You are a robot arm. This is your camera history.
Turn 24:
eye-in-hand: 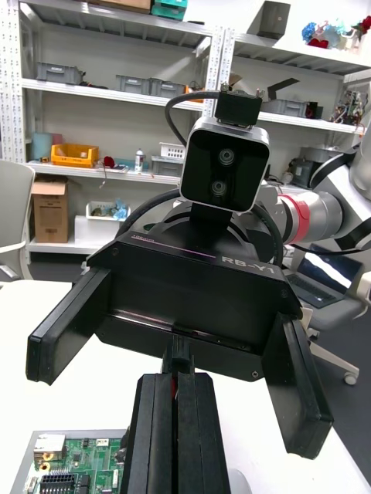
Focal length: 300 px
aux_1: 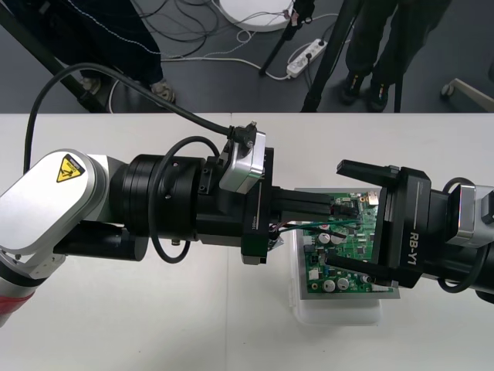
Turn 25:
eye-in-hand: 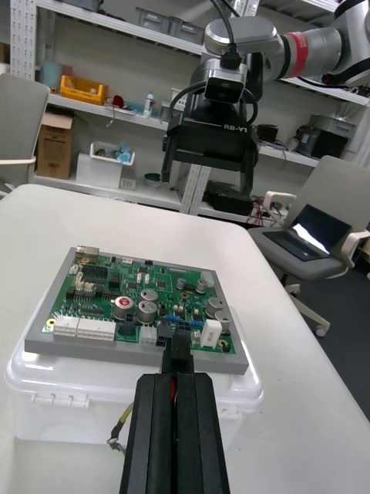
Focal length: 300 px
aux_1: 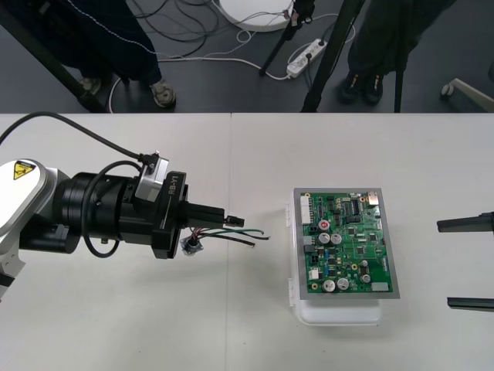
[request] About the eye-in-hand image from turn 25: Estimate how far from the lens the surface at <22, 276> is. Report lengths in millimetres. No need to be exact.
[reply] 533 mm
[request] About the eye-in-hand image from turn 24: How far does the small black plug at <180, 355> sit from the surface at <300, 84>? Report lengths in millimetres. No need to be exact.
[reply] 3204 mm
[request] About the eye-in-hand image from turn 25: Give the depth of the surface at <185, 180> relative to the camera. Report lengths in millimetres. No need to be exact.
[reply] 2792 mm
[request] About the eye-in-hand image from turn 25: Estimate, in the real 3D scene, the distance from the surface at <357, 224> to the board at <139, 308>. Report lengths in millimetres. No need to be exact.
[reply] 1601 mm
